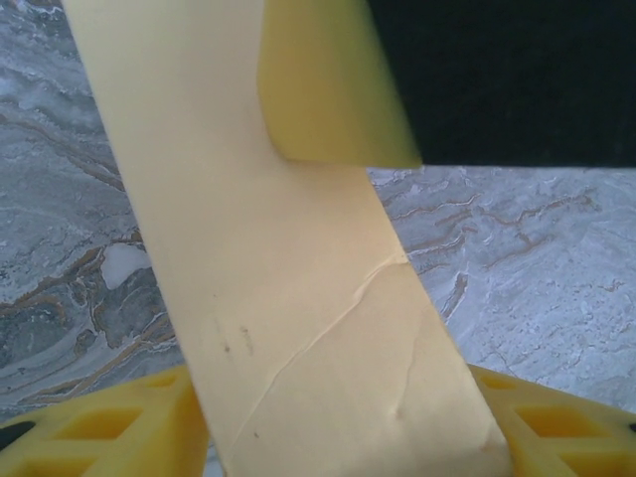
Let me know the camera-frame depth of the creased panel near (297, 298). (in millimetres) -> roughly 65 mm
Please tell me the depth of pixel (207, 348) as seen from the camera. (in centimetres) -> roughly 6.2 cm
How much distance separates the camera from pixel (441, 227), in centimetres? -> roughly 19.6 cm
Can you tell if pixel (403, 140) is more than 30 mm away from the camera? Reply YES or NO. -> YES
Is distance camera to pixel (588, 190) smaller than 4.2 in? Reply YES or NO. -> NO
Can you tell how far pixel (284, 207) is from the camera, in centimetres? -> roughly 6.9 cm
